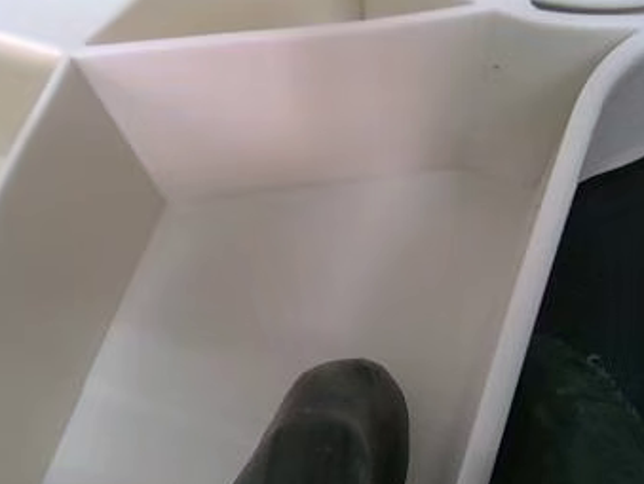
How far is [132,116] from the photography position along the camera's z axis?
11.7cm

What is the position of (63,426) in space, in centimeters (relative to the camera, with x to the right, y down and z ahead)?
(-3.9, 2.8, 11.8)

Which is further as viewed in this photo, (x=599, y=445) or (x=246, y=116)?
(x=246, y=116)

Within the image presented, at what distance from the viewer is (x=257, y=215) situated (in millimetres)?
133

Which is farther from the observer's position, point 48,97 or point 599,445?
point 48,97

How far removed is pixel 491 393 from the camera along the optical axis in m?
0.070

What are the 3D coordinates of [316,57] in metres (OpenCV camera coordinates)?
(-0.001, -0.023, 0.104)

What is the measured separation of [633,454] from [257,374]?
0.219 ft

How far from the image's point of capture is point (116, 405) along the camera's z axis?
121 mm

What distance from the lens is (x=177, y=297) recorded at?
0.426 ft

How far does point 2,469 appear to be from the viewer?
0.107m

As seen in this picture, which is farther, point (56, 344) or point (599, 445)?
point (56, 344)

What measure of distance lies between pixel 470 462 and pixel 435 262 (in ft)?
0.184

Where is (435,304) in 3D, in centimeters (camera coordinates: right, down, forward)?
(1.7, 0.9, 11.8)

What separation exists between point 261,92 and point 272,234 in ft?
0.096

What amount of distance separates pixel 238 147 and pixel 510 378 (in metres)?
0.064

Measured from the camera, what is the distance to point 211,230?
0.134 metres

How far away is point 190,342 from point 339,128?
0.135ft

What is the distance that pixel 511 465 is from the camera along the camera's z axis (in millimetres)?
76

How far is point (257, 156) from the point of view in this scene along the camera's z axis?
0.403ft
